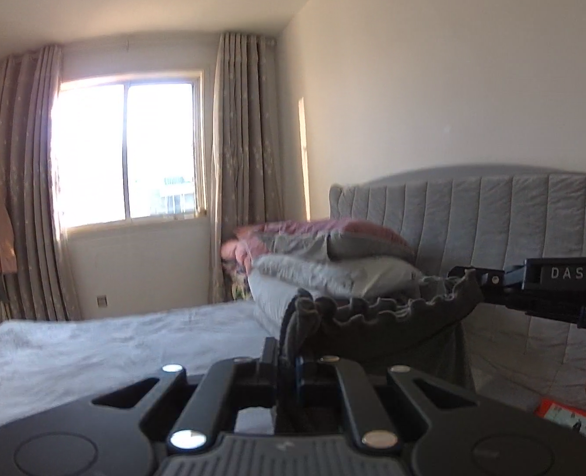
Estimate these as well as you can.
<question>How far off is the surface at (234, 143) from whoever took this picture? No need to be exact.</question>
<answer>about 2.7 m</answer>
<question>distance from camera to the surface at (289, 133)? No need to be exact.</question>
<answer>about 2.8 m</answer>
<question>Estimate the real-world distance between the surface at (320, 147) and the surface at (380, 164). No need to be exact.</question>
<answer>about 0.7 m</answer>
<question>Determine the distance from the surface at (289, 133) to the surface at (451, 25). No need to be exact.</question>
<answer>about 1.8 m</answer>
<question>depth of the surface at (320, 147)
No need to be exact.</question>
<answer>about 2.3 m</answer>
<question>Please give distance of the surface at (533, 379) from the surface at (234, 143). No need to be exact.</question>
<answer>about 2.7 m</answer>
<question>Need depth of the surface at (380, 164) from the camera. No need to be exact.</question>
<answer>about 1.7 m</answer>
<question>The surface at (451, 25) and the surface at (13, 311): how much farther off is the second one? No need to be exact.</question>
<answer>about 0.9 m</answer>
